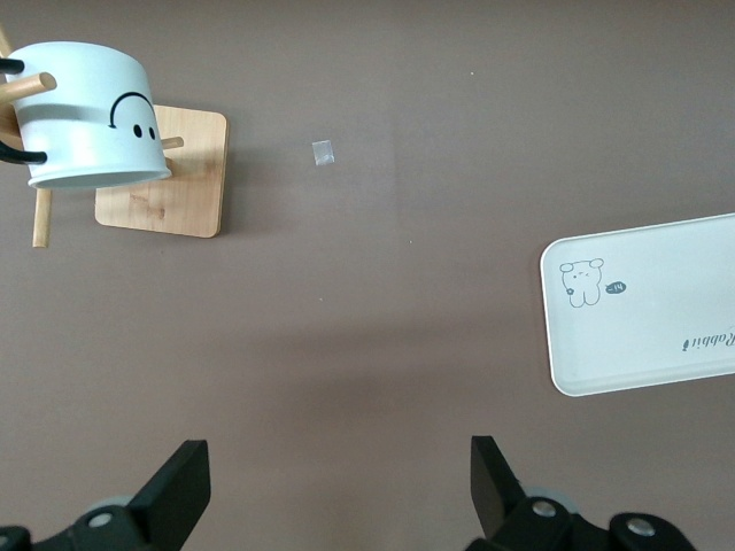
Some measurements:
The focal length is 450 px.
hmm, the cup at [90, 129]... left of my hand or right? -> left
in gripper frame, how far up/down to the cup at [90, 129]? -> 6.0in up
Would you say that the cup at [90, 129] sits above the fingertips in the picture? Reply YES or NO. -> YES
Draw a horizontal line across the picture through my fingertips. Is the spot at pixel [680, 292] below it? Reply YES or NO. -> NO
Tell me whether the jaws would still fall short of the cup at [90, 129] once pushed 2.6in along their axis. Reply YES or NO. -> YES
